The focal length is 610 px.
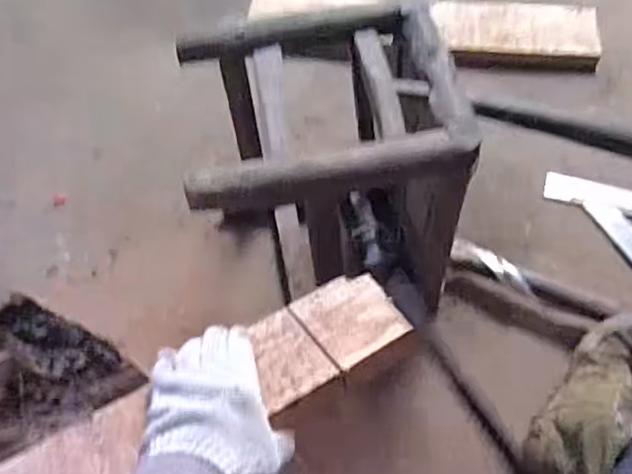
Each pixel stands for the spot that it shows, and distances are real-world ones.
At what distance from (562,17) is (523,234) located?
0.481 metres

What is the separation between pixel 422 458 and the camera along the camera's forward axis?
807mm

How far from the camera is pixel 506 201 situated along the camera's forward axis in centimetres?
106.1

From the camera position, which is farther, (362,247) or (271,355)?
(362,247)

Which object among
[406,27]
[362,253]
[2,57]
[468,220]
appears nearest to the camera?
[406,27]

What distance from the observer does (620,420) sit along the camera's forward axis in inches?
27.85

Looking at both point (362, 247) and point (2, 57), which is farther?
point (2, 57)

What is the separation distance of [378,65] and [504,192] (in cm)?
46.7

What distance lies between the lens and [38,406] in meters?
0.551

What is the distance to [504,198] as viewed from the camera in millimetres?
1067

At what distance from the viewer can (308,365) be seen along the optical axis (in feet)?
1.798

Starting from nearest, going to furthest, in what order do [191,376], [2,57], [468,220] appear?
1. [191,376]
2. [468,220]
3. [2,57]

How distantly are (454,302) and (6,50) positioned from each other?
944 mm

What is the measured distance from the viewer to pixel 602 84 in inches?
45.85

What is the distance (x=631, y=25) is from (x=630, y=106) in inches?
7.90

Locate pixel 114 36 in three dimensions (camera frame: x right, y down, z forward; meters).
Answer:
(-0.379, -0.379, 1.170)

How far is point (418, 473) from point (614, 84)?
82.4 centimetres

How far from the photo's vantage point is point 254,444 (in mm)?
484

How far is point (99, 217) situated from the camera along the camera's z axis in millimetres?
1038

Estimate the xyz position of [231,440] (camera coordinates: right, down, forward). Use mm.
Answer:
(-65, 158, 470)

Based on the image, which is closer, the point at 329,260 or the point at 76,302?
the point at 329,260

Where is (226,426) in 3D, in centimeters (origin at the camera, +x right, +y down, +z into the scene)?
(-6.9, 14.7, 47.3)

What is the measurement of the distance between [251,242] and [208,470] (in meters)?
0.596
